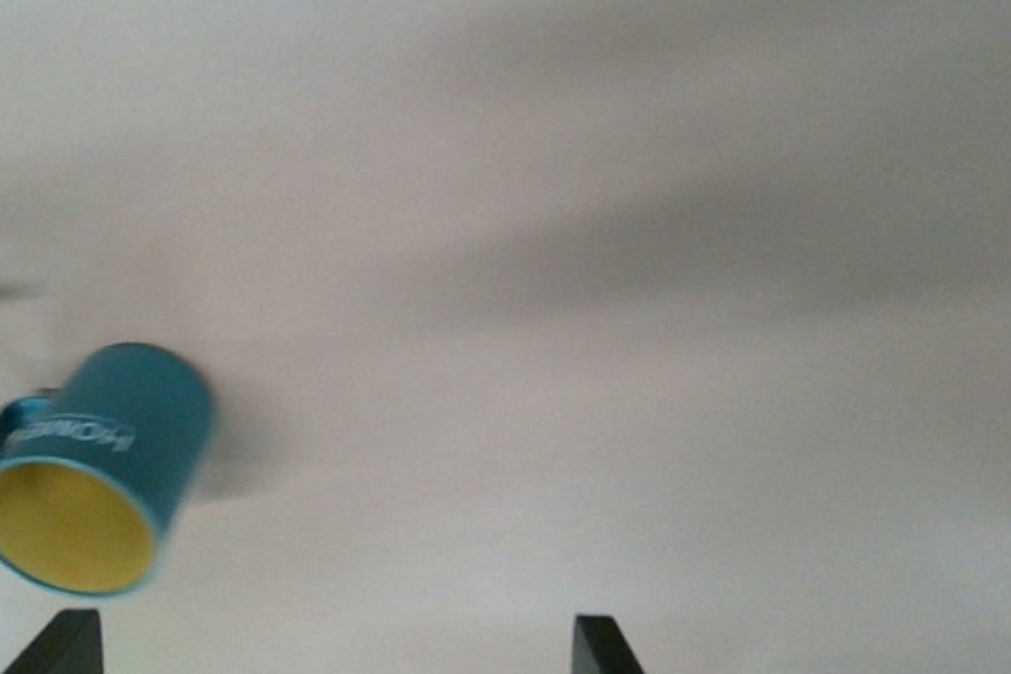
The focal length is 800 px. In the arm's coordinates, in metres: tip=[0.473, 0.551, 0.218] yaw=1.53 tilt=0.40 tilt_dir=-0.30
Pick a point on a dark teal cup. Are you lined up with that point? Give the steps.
Dark teal cup: pixel (46, 509)
Going straight down, the gripper lands at: (419, 241)
Error right in the picture ≈ -0.162 m
Error up in the picture ≈ -0.107 m
Picture right, in the arm's axes = (cos(yaw), sin(yaw)) = (cos(1.53), sin(1.53)) = (0.041, 0.999)
Picture up, in the arm's axes = (-sin(yaw), cos(yaw)) = (-0.999, 0.041)
Move = error right × picture right + error up × picture up = -0.162 × (0.041, 0.999) + (-0.107) × (-0.999, 0.041) = (0.100, -0.166) m
Target = tip + move = (0.473, 0.551) + (0.100, -0.166) = (0.573, 0.385) m
Distance to move = √(0.100² + (-0.166)²) = 0.194 m
Lined up (within 0.02 m)? 0.194 ≥ 0.02, so no
